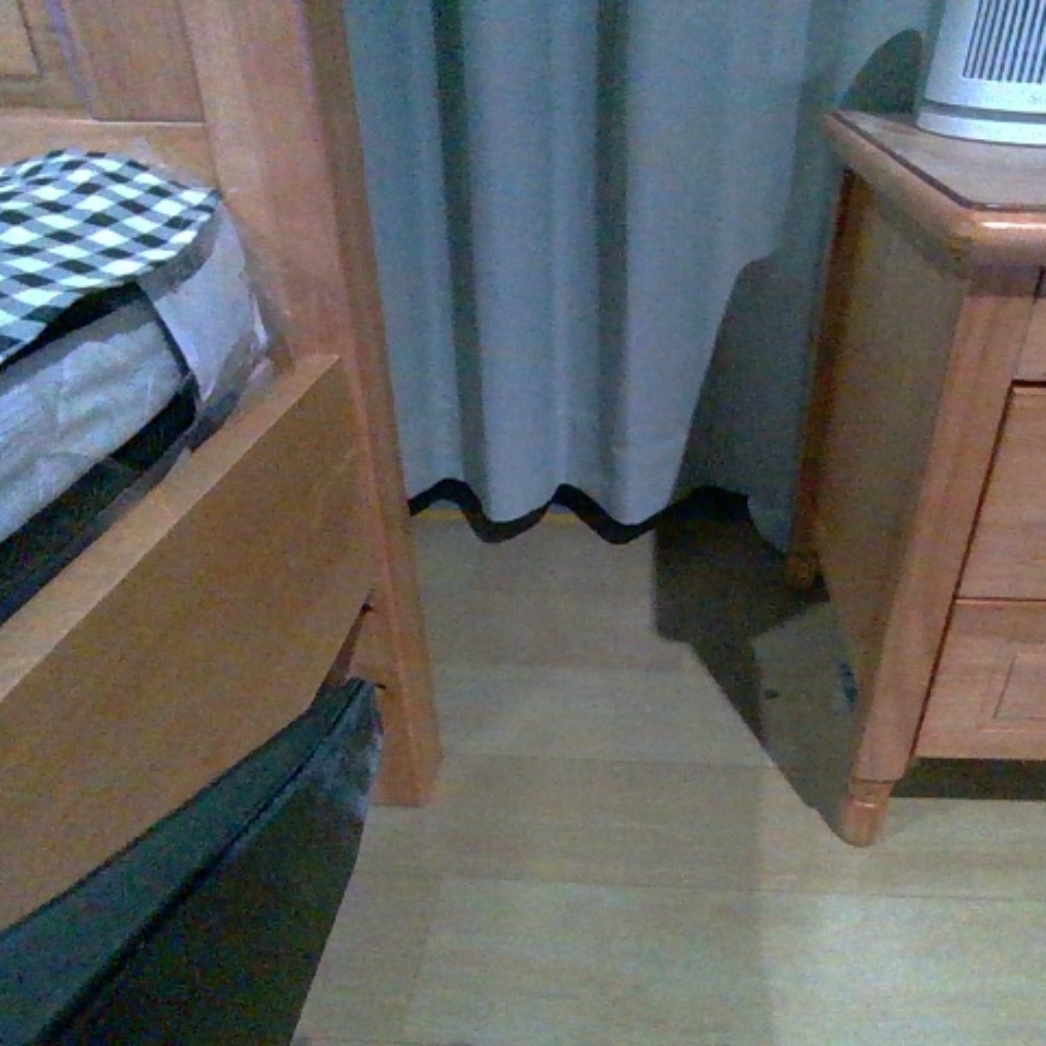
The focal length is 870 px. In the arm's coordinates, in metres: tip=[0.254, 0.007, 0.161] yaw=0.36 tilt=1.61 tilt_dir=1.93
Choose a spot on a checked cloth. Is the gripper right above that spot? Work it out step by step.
Checked cloth: pixel (59, 238)
Where the gripper would land: below the image
Error right in the image ≈ -0.255 m
Error up in the image ≈ 0.301 m
Image right, in the arm's axes = (cos(yaw), sin(yaw)) = (cos(0.36), sin(0.36)) = (0.936, 0.352)
Image up, in the arm's axes = (-sin(yaw), cos(yaw)) = (-0.352, 0.936)
Move = error right · image right + error up · image up = -0.255 · (0.936, 0.352) + 0.301 · (-0.352, 0.936) = (-0.345, 0.192) m
New position = tip + move = (0.254, 0.007) + (-0.345, 0.192) = (-0.091, 0.199) m
Distance to move = √((-0.345)² + 0.192²) = 0.395 m
Lined up (within 0.02 m)? 0.395 ≥ 0.02, so no
